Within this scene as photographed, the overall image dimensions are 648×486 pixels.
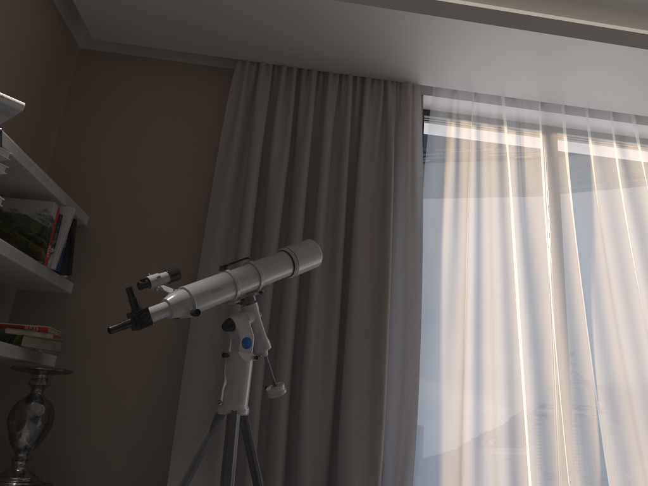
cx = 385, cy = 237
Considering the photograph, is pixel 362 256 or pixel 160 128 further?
pixel 160 128

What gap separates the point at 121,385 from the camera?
8.02ft

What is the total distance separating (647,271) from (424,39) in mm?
1700

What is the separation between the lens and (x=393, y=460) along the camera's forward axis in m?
2.37

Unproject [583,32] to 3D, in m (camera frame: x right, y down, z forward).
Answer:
(0.95, -0.98, 2.65)

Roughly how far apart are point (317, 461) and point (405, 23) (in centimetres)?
197

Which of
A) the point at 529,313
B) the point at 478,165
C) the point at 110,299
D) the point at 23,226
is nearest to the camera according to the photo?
the point at 23,226

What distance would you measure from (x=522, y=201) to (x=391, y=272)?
2.75 ft

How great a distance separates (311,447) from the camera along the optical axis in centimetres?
229

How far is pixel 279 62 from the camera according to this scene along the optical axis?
115 inches

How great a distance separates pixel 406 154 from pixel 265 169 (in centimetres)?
72

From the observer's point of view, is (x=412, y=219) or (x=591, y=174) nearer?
(x=412, y=219)

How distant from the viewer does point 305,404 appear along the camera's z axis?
233cm

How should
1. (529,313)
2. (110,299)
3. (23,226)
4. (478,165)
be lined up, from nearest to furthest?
(23,226)
(110,299)
(529,313)
(478,165)

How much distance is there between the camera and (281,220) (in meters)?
2.66

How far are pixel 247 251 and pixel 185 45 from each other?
3.75ft

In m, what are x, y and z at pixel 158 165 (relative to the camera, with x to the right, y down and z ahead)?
(-1.13, -0.36, 2.78)

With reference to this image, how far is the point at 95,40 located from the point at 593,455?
3.25 meters

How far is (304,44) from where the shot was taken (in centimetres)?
278

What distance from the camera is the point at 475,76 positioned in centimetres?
296

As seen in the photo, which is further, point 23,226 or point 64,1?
point 64,1

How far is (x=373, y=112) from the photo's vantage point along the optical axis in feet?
9.74

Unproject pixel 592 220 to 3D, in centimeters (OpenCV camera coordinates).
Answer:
(112, -9, 300)
